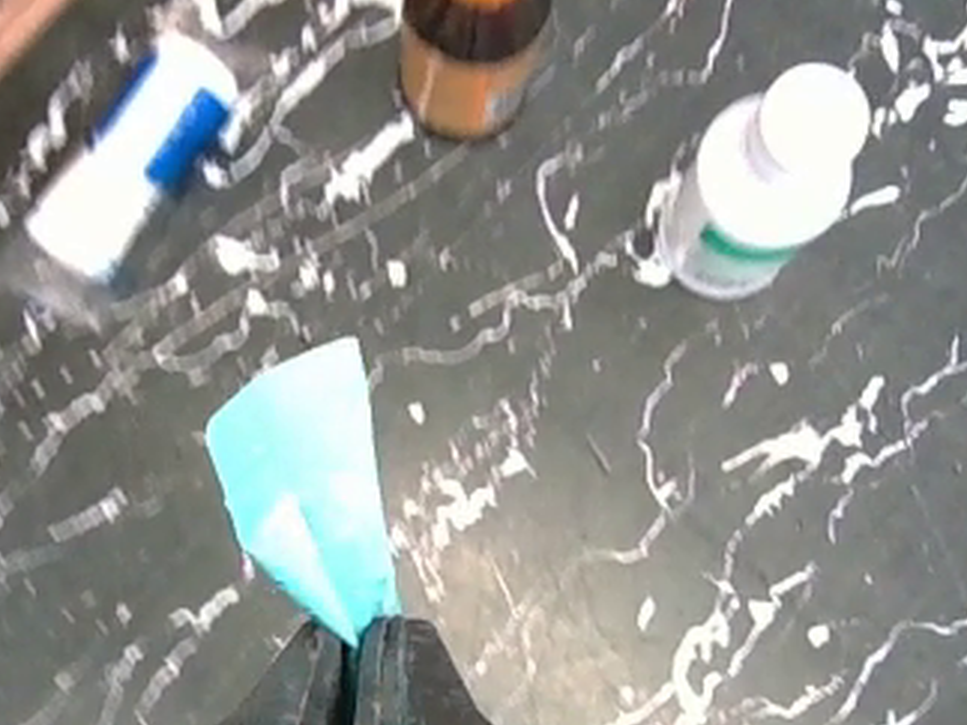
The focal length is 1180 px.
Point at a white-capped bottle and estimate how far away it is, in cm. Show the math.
Location: (767, 181)
Edges: (712, 121), (817, 236)
Size in pixels = √((817 − 712)² + (236 − 121)²) = 156 px
Physical size ≈ 4.6 cm
Distance from the camera = focal length × physical size ÷ size in pixels = 1180 × 4.6 ÷ 156 = 34.8 cm
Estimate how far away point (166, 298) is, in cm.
40.1
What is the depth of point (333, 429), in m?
0.14
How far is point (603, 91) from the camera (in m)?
0.41
